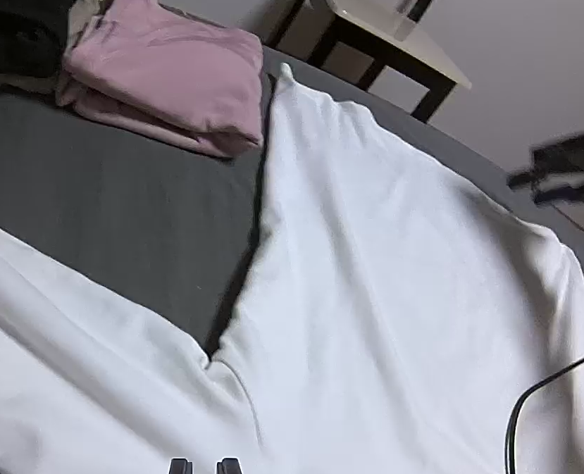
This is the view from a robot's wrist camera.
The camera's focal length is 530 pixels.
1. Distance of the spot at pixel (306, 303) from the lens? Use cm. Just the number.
30.1
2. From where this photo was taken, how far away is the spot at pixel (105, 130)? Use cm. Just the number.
31.9
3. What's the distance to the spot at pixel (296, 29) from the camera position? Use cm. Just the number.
154.2
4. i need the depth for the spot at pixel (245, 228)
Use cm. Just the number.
32.3
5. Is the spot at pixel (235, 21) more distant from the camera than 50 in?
yes
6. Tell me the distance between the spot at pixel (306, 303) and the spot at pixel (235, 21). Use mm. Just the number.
1523
